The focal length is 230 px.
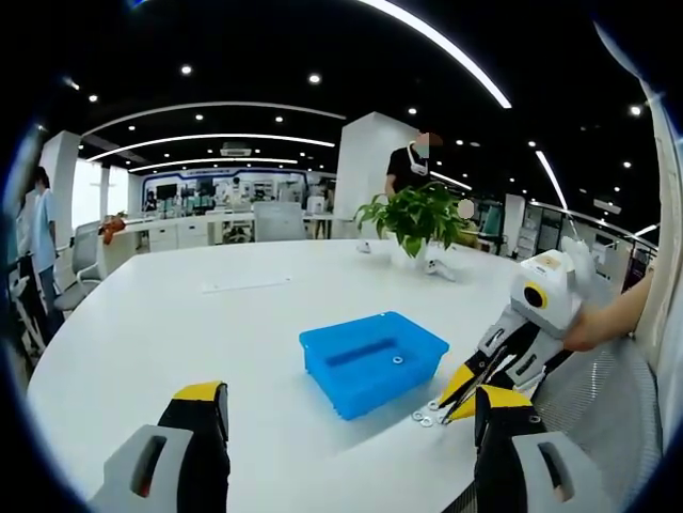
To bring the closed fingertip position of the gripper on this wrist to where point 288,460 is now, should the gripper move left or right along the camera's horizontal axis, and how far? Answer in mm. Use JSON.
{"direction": "left", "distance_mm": 65}

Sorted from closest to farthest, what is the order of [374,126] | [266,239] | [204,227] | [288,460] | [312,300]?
[288,460], [312,300], [266,239], [204,227], [374,126]

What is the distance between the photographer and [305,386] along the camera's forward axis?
25.4 centimetres

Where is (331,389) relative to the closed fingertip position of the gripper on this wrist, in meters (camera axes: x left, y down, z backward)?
(0.028, 0.060, -0.103)

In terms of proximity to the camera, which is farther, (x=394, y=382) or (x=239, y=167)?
(x=239, y=167)

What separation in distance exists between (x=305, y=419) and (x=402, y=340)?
7.82 inches

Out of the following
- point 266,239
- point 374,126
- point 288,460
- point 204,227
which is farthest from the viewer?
point 374,126

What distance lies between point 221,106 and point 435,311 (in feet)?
14.27

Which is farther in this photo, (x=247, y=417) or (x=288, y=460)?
(x=247, y=417)

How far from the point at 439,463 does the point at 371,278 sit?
1.823 feet

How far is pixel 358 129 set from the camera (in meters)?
3.03

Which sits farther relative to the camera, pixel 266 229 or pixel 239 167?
pixel 239 167

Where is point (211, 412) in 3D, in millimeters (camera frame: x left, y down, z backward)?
(57, 53, -65)

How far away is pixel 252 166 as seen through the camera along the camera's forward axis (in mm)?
4435

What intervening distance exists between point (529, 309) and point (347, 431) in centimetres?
21.9

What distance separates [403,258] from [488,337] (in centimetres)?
67.8

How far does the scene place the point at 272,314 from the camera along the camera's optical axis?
0.41m

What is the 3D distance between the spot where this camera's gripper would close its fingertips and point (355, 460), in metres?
0.12

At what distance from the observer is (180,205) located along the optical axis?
3.79 metres

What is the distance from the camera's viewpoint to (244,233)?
4085mm

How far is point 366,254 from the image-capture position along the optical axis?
0.98 meters

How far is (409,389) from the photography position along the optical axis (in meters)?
0.26

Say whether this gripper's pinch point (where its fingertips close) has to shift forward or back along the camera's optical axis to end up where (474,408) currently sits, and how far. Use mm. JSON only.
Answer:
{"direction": "forward", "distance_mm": 41}

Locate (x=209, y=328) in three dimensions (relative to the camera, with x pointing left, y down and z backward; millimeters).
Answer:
(255, 89, -332)

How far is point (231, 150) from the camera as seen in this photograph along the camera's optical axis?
4.09 m

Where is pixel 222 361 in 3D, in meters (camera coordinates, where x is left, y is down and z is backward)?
(0.187, 0.118, -0.265)

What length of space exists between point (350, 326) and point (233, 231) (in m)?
4.55
